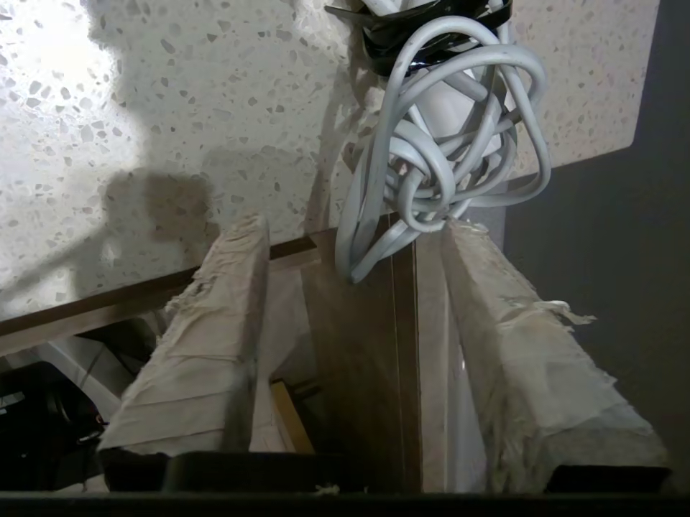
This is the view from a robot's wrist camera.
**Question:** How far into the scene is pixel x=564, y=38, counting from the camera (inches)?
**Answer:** 8.6in.

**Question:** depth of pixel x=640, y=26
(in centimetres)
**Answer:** 23.8cm.

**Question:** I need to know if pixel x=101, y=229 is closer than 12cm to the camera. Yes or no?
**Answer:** No.

